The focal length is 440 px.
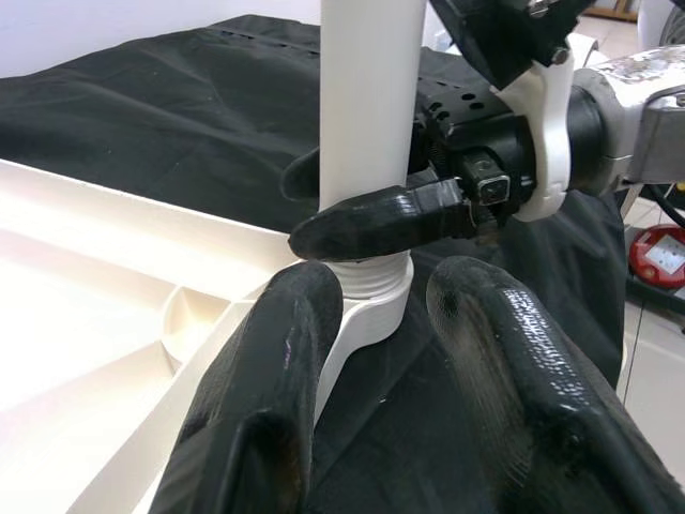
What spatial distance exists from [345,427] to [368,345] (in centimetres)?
4.4

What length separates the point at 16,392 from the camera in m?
0.18

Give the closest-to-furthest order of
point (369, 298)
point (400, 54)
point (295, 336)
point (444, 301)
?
point (295, 336)
point (444, 301)
point (400, 54)
point (369, 298)

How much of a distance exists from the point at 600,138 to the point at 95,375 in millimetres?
241

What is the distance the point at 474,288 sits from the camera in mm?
78

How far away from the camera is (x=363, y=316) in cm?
19.6

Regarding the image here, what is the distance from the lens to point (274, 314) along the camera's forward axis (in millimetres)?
71

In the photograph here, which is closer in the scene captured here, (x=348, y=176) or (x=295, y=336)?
(x=295, y=336)

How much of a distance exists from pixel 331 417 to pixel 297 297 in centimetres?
12.7

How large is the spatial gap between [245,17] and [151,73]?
249 millimetres

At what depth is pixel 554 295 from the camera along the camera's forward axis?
9.80 inches

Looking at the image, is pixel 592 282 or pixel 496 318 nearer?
pixel 496 318

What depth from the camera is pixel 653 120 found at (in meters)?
0.17

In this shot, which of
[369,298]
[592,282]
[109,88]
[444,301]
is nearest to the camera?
[444,301]

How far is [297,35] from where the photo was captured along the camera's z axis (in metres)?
0.59

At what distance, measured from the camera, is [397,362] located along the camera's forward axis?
0.690 ft

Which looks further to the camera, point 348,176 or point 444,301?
point 348,176

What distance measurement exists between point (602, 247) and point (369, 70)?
0.677 feet

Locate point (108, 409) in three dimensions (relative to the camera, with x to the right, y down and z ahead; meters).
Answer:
(-0.099, 0.064, 0.178)

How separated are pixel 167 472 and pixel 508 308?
0.186 ft

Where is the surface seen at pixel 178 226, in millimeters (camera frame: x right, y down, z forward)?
(-85, -15, 216)

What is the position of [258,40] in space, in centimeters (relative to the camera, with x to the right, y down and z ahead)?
(-11.8, -29.1, 57.4)

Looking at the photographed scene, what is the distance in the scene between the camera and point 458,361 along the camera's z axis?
81 mm
